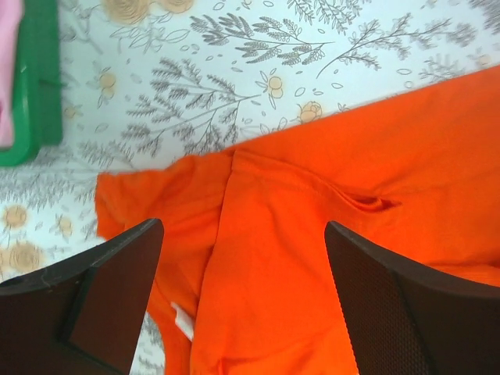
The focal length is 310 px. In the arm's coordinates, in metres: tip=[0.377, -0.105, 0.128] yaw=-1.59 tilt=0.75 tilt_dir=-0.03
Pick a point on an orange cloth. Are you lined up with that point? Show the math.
Orange cloth: pixel (401, 168)
Spot straight below the gripper: (242, 197)
Error right in the image ~ 0.132 m
Error up in the image ~ 0.024 m
Image right, in the arm's axes = (cos(yaw), sin(yaw)) = (cos(-1.59), sin(-1.59)) = (-0.019, -1.000)
Image up, in the arm's axes = (-sin(yaw), cos(yaw)) = (1.000, -0.019)
Move = error right * image right + error up * image up = 0.132 * (-0.019, -1.000) + 0.024 * (1.000, -0.019) = (0.021, -0.132) m
New position = tip + move = (0.377, -0.105) + (0.021, -0.132) = (0.398, -0.237) m
Distance to move = sqrt(0.021**2 + (-0.132)**2) = 0.134 m
Lined up (within 0.02 m)? 0.134 >= 0.02, so no
